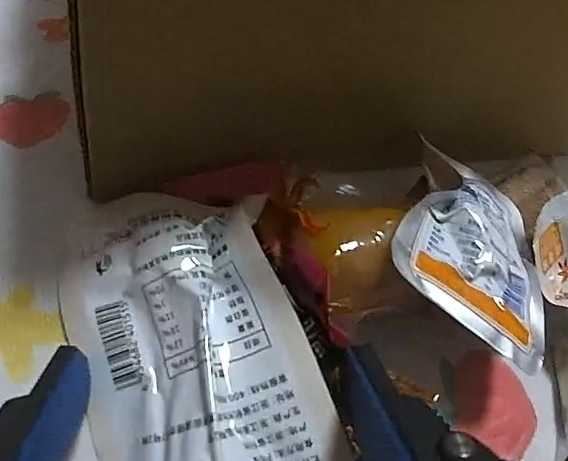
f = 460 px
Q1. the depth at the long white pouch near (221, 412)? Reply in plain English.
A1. The long white pouch near (221, 412) has a depth from the camera of 4.0 in.

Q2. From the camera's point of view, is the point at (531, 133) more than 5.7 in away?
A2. Yes.

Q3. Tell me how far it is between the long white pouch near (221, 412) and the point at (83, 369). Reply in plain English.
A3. Measured point to point, the long white pouch near (221, 412) and the point at (83, 369) are 1.5 in apart.

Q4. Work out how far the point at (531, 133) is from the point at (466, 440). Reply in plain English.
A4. Straight-line distance, the point at (531, 133) to the point at (466, 440): 7.5 in.

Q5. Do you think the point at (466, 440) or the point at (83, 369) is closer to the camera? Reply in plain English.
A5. When the point at (466, 440) and the point at (83, 369) are compared by distance to the camera, the closer is the point at (466, 440).

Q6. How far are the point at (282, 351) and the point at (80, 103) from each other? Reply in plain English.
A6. The point at (282, 351) and the point at (80, 103) sit about 3.4 in from each other.

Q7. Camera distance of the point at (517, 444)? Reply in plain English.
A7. Relative to the camera, the point at (517, 444) sits at a depth of 5.5 in.

